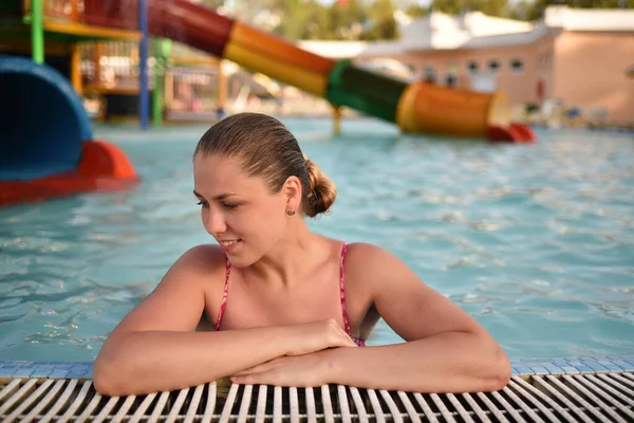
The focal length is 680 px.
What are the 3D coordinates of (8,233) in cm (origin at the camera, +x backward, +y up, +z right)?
(-459, -15, -210)

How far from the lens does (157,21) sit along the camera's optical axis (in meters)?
11.7

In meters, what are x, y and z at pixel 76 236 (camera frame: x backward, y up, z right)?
(-4.61, -0.17, -1.64)

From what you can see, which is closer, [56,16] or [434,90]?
[56,16]

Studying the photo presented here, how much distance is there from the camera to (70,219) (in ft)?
16.8

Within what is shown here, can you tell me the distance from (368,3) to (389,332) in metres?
43.3

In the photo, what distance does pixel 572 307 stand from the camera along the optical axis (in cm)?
338

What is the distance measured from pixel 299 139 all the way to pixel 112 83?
21.5 feet

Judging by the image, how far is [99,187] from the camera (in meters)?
6.37

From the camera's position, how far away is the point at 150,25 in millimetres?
11742

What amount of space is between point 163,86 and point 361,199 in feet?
38.2

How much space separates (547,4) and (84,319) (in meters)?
31.3

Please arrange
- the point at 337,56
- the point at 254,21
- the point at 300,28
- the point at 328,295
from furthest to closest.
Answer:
the point at 254,21 > the point at 300,28 > the point at 337,56 > the point at 328,295

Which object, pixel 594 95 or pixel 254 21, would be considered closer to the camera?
pixel 594 95

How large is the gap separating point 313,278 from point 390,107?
1076 cm

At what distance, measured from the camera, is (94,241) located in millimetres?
4488

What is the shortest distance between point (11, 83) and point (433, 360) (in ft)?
22.8

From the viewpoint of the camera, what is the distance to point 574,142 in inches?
504

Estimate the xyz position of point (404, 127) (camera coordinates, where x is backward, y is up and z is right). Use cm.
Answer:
(-1270, 158, 164)

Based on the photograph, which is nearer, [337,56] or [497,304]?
[497,304]

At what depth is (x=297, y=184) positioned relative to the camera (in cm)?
191

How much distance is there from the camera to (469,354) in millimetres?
1787

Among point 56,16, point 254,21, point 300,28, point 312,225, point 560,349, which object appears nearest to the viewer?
point 560,349
